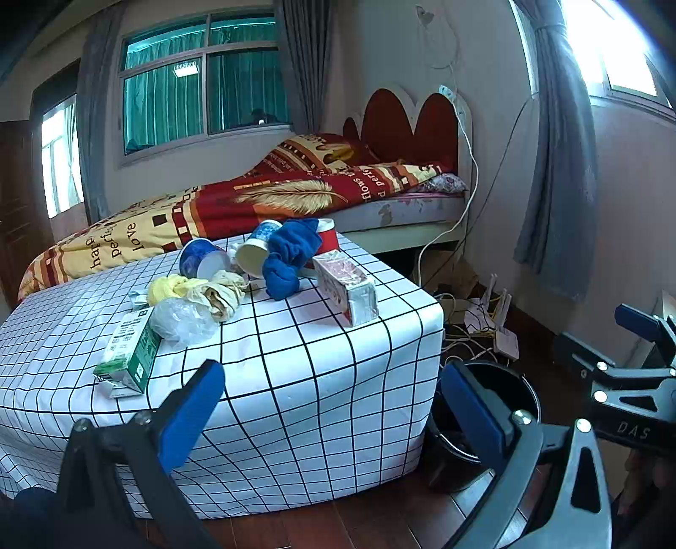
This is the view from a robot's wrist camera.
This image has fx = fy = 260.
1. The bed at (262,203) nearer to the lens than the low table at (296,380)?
no
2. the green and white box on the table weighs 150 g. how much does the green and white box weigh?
150 g
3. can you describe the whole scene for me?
it's a bedroom with a table in front, covered by a white cloth with a black grid, holding paper cups, boxes, crumpled cloths and a clear plastic bag. behind it is a bed with a red and yellow patterned blanket and a reddish headboard, with windows and grey curtains around the room. black gripper arms with blue pads show at the front, and a black bin sits on the floor beside the table.
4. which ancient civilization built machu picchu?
machu picchu was built by the inca.
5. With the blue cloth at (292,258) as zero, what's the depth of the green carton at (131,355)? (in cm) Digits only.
-15.4
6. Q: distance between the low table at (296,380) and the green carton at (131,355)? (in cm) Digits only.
17.5
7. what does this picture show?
a cluttered table with a checked cloth in a bedroom, seen from behind some black and blue grippers.
